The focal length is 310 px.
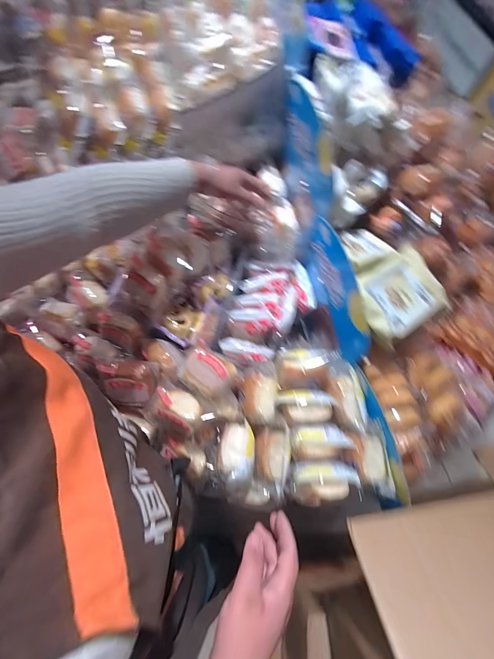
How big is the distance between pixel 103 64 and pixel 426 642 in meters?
1.071

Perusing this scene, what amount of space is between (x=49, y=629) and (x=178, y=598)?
338 mm

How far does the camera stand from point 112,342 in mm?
598

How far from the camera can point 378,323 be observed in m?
0.517

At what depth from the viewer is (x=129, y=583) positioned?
0.751 ft

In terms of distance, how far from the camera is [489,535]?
0.401 meters

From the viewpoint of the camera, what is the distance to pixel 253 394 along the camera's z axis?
0.537 meters

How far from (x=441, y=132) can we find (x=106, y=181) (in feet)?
2.152

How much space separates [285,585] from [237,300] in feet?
1.562

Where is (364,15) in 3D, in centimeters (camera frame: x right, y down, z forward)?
(25.8, -69.0, 67.6)

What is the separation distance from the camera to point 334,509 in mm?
1288

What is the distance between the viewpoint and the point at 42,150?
66.6cm

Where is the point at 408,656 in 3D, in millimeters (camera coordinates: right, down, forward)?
(170, 344, 323)

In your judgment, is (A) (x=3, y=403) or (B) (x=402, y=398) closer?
(A) (x=3, y=403)

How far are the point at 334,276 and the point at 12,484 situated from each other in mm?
524

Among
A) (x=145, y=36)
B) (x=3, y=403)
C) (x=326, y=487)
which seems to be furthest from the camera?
(x=145, y=36)

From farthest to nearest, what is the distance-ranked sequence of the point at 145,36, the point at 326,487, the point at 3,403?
the point at 145,36 > the point at 326,487 > the point at 3,403

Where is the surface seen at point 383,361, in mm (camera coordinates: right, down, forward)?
(268, 62, 605)

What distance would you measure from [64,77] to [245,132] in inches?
14.83

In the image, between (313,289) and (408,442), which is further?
(313,289)

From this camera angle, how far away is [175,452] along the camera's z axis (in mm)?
547

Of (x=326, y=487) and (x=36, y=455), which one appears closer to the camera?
(x=36, y=455)

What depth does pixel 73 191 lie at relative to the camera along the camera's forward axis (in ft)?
1.262
